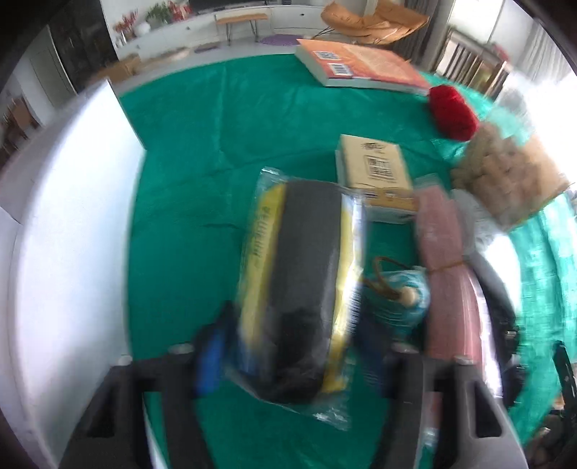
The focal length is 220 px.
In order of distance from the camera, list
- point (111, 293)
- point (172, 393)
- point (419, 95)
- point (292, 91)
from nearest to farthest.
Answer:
point (172, 393) < point (111, 293) < point (292, 91) < point (419, 95)

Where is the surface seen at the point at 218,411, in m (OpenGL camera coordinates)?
(-0.051, -0.112, -0.117)

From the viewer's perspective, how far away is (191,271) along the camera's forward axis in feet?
0.488

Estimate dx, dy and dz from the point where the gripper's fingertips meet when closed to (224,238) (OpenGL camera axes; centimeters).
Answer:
(-5.0, 4.1, -2.8)

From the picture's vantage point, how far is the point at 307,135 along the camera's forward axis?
20.1 centimetres

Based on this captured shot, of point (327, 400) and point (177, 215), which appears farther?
point (177, 215)

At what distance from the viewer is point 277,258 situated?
89 mm

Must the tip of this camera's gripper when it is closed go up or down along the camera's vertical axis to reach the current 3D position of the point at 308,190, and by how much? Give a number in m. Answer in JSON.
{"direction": "up", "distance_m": 0.060}

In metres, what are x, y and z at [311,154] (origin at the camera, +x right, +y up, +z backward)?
(0.018, 0.085, -0.193)

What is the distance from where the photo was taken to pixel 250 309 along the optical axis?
8.9cm

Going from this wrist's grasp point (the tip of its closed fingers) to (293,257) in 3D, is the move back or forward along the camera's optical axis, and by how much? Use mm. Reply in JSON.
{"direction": "back", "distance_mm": 42}

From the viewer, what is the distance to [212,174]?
0.176 meters

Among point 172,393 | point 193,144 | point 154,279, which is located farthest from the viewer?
point 193,144

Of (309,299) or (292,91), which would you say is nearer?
(309,299)

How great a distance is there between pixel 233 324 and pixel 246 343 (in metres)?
0.013

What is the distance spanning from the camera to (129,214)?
0.147 metres

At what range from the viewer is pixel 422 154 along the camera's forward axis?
21.3 cm

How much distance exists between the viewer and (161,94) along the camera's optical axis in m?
0.213

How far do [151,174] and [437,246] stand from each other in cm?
24.9

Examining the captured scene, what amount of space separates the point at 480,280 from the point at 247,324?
0.503 ft

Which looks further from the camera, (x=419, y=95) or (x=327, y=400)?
(x=419, y=95)

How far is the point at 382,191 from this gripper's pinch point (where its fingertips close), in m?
0.106

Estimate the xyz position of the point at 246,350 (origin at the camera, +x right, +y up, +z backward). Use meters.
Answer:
(-0.019, -0.043, -0.085)

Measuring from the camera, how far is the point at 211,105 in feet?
0.681

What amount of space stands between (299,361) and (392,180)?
0.150 metres

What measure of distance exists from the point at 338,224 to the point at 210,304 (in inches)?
4.07

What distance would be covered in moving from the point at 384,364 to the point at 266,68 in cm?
35.8
